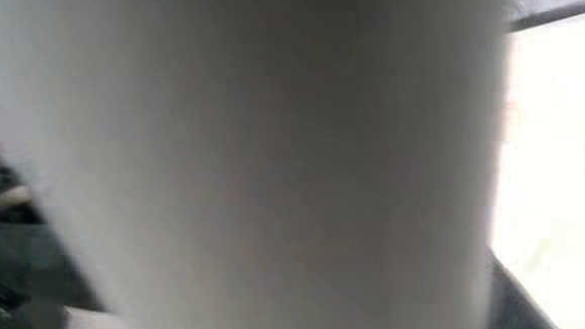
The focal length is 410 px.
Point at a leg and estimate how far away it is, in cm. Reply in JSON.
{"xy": [272, 180], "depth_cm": 4.0}
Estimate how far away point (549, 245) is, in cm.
21.4
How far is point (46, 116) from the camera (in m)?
0.039
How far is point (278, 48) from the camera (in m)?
0.034
